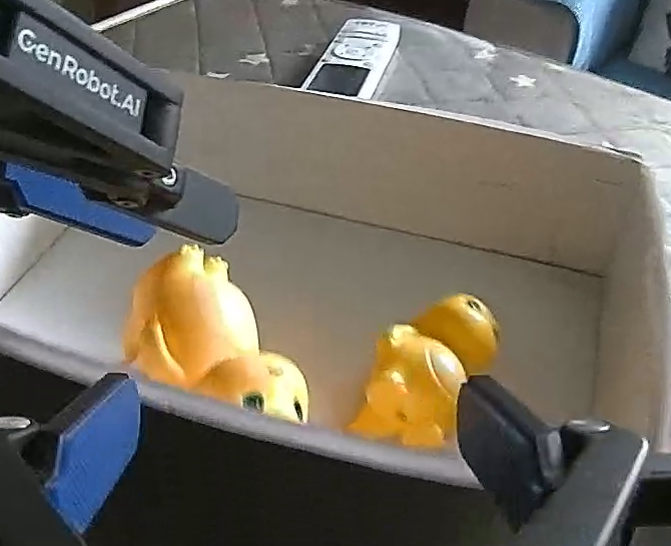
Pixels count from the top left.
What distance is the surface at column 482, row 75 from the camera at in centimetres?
54.7cm
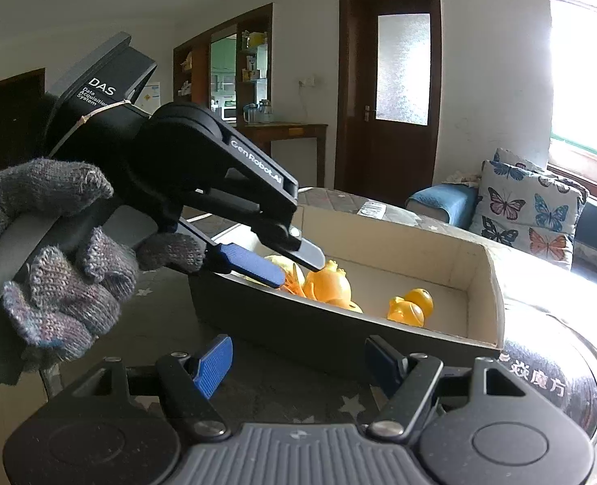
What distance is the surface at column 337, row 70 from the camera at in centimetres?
222.0cm
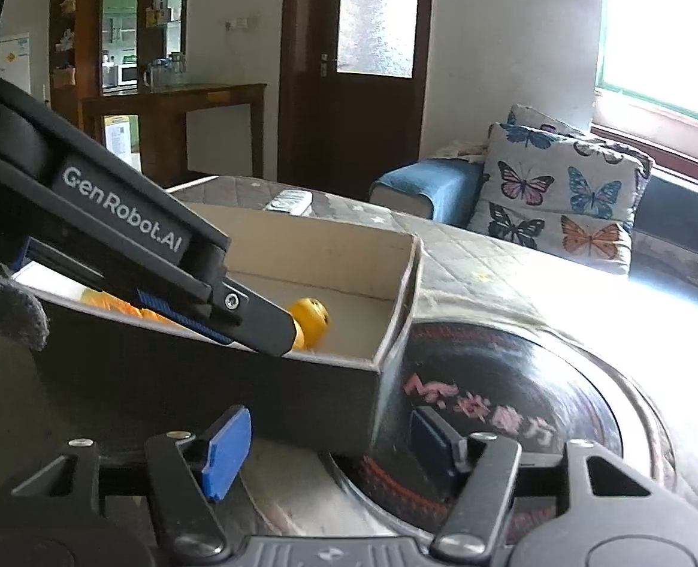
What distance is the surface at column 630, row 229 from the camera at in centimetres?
137.9cm
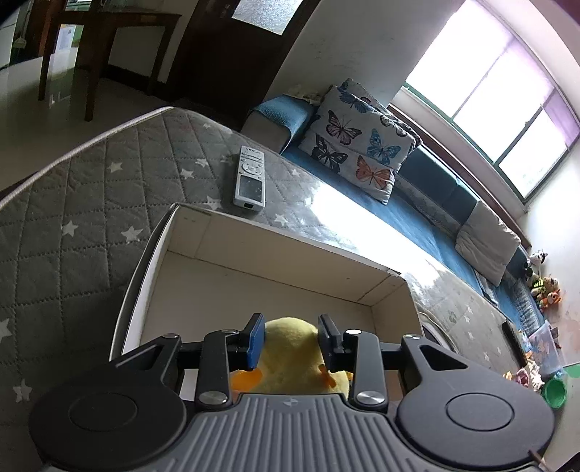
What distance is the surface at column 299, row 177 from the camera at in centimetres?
49.4cm
